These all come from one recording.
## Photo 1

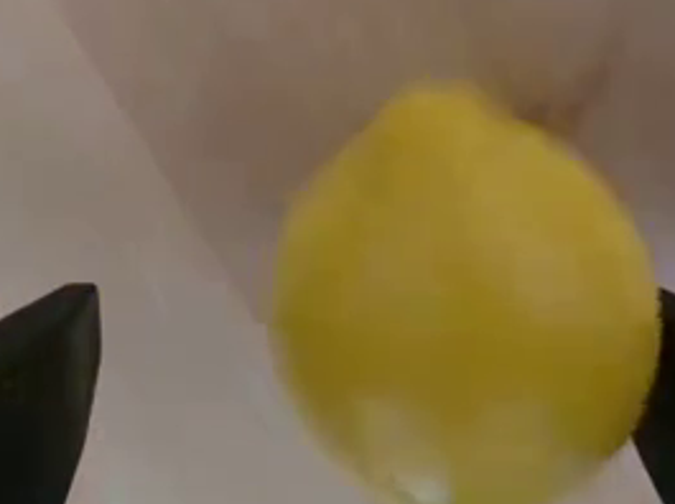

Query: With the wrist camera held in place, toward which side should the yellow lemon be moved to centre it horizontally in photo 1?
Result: left
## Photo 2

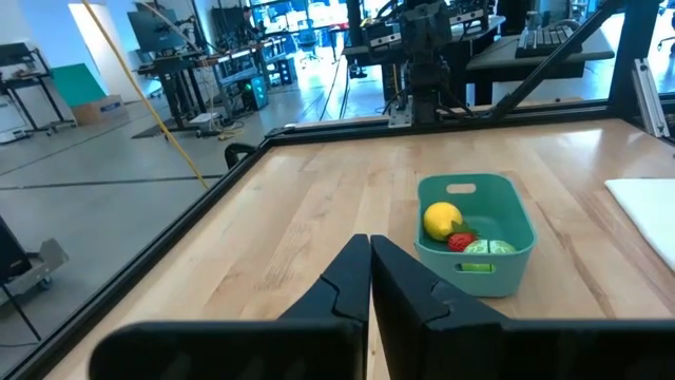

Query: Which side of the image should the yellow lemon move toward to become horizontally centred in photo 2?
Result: left
